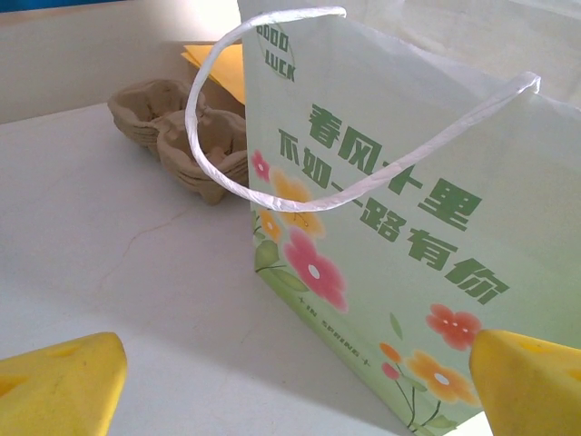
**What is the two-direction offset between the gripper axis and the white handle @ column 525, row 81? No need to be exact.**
Right 0.06m, then up 0.06m.

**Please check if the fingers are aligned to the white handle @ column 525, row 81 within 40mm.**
No.

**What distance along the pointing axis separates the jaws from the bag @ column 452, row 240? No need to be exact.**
About 0.06m.

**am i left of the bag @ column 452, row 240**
Yes.

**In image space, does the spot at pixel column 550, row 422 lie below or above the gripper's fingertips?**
Below.

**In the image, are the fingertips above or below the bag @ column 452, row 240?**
Below.

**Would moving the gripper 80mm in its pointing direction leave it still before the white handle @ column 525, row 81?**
No.

